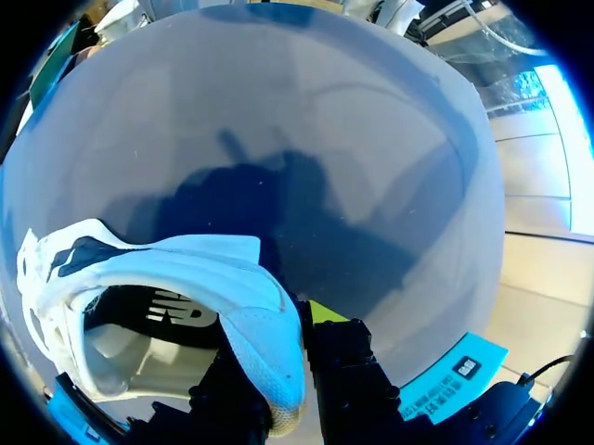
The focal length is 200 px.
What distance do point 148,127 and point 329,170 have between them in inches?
6.68

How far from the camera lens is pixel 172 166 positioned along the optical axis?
0.429ft

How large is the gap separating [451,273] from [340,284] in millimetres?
207

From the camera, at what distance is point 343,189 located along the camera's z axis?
0.169 meters

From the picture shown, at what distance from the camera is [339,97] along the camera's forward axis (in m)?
0.163

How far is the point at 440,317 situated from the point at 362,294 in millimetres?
192

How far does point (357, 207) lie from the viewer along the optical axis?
17.4cm

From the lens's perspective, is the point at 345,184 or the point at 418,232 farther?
the point at 418,232

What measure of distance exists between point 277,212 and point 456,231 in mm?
264

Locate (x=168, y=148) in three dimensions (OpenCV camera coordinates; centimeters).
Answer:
(-10.5, -6.5, 12.8)

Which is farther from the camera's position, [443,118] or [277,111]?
[443,118]

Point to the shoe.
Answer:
(175, 278)

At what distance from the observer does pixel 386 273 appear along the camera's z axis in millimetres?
187

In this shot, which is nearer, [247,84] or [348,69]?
[247,84]

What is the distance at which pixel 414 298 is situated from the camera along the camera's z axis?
0.204 m

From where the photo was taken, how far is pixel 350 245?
0.568 ft

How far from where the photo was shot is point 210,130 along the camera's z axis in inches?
5.37

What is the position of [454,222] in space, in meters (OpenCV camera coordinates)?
(0.234, -0.007, 0.219)
